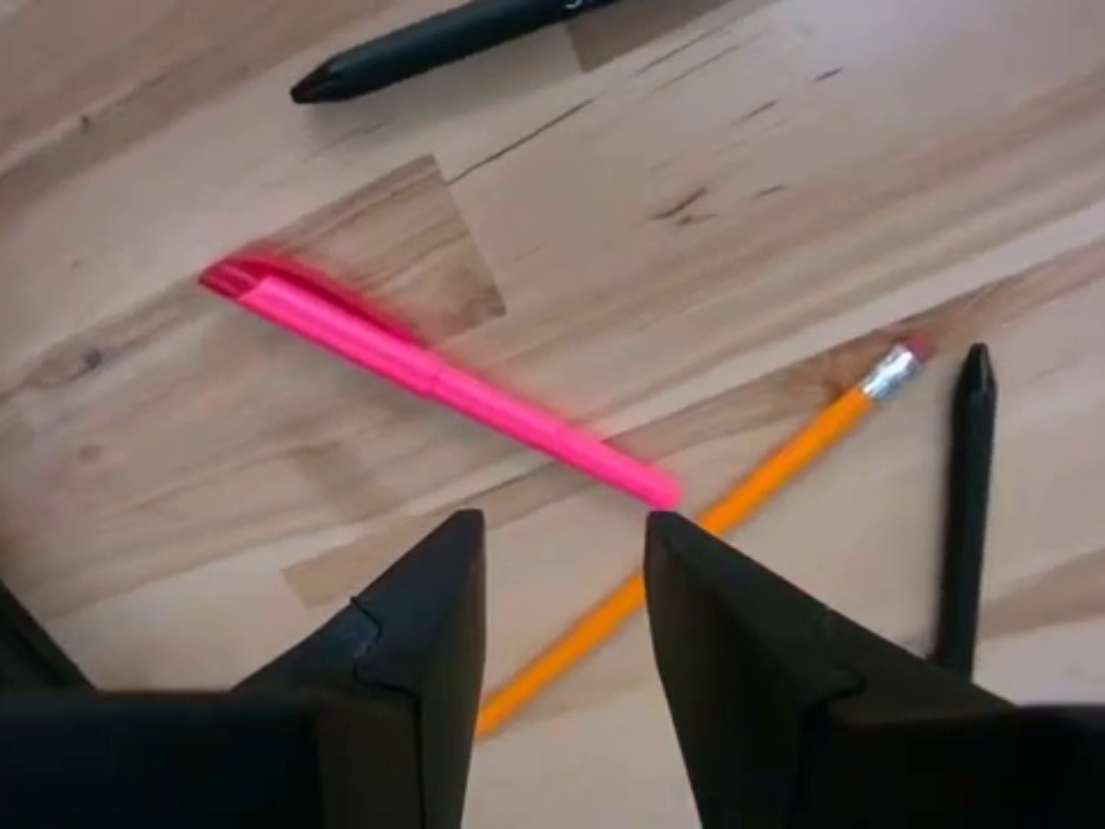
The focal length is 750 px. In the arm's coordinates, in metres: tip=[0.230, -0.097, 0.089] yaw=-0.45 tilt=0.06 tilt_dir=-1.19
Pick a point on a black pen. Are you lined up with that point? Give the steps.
Black pen: pixel (963, 498)
Spot straight below the gripper: (531, 357)
Error right in the picture ≈ 0.120 m
Error up in the picture ≈ -0.039 m
Picture right, in the arm's axes = (cos(yaw), sin(yaw)) = (cos(-0.45), sin(-0.45)) = (0.900, -0.435)
Picture up, in the arm's axes = (-sin(yaw), cos(yaw)) = (0.435, 0.900)
Move = error right × picture right + error up × picture up = 0.120 × (0.900, -0.435) + (-0.039) × (0.435, 0.900) = (0.091, -0.087) m
Goal = tip + move = (0.230, -0.097) + (0.091, -0.087) = (0.321, -0.184) m
Distance to move = √(0.091² + (-0.087)²) = 0.126 m
Lined up (within 0.02 m)? 0.126 ≥ 0.02, so no
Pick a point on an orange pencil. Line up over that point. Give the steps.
Orange pencil: pixel (733, 519)
Spot straight below the gripper: (531, 357)
Error right in the picture ≈ 0.057 m
Error up in the picture ≈ -0.047 m
Picture right, in the arm's axes = (cos(yaw), sin(yaw)) = (cos(-0.45), sin(-0.45)) = (0.900, -0.435)
Picture up, in the arm's axes = (-sin(yaw), cos(yaw)) = (0.435, 0.900)
Move = error right × picture right + error up × picture up = 0.057 × (0.900, -0.435) + (-0.047) × (0.435, 0.900) = (0.031, -0.067) m
Goal = tip + move = (0.230, -0.097) + (0.031, -0.067) = (0.261, -0.164) m
Distance to move = √(0.031² + (-0.067)²) = 0.074 m
Already lined up (within 0.02 m)? 0.074 ≥ 0.02, so no
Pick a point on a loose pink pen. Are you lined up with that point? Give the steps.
Loose pink pen: pixel (433, 378)
Spot straight below the gripper: (531, 357)
Error right in the picture ≈ -0.026 m
Error up in the picture ≈ -0.004 m
Picture right, in the arm's axes = (cos(yaw), sin(yaw)) = (cos(-0.45), sin(-0.45)) = (0.900, -0.435)
Picture up, in the arm's axes = (-sin(yaw), cos(yaw)) = (0.435, 0.900)
Move = error right × picture right + error up × picture up = -0.026 × (0.900, -0.435) + (-0.004) × (0.435, 0.900) = (-0.025, 0.008) m
Goal = tip + move = (0.230, -0.097) + (-0.025, 0.008) = (0.205, -0.089) m
Distance to move = √((-0.025)² + 0.008²) = 0.026 m
Lined up (within 0.02 m)? 0.026 ≥ 0.02, so no
